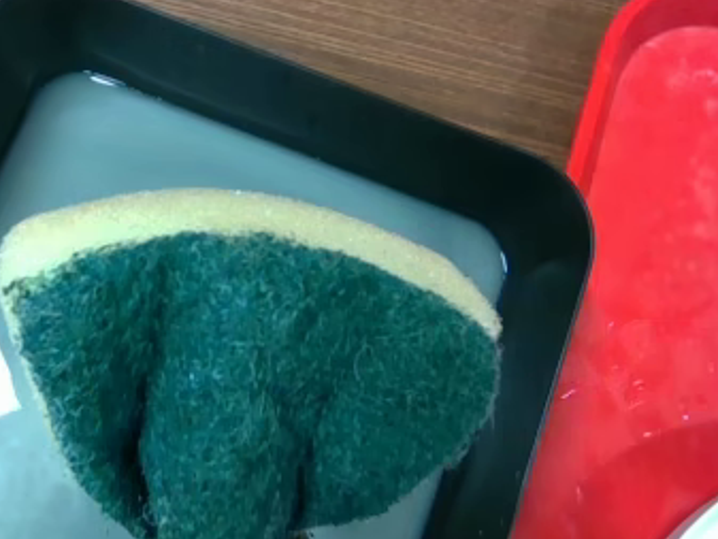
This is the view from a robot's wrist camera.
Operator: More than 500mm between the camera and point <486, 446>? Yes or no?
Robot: No
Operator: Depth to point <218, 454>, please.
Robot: About 66mm
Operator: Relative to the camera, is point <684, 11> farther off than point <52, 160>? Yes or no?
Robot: Yes
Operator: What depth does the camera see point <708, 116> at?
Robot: About 273mm
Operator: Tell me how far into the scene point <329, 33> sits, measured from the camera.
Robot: About 254mm
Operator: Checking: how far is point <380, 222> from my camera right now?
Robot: About 238mm
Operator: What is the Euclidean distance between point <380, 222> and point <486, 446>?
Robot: About 79mm
